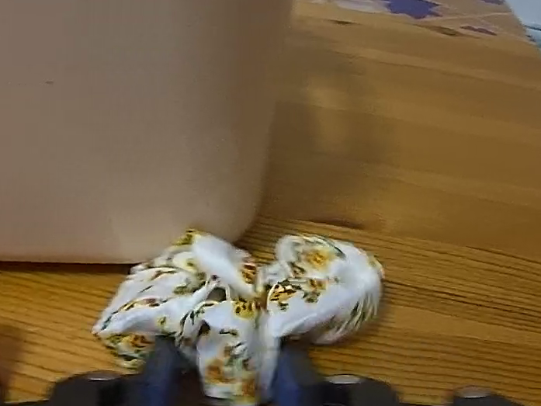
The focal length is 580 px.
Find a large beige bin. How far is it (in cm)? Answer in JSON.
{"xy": [42, 62], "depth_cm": 13.7}
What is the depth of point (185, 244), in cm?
17.4
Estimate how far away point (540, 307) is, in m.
0.193
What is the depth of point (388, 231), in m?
0.223
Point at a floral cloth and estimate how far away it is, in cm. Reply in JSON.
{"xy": [206, 293], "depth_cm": 13.9}
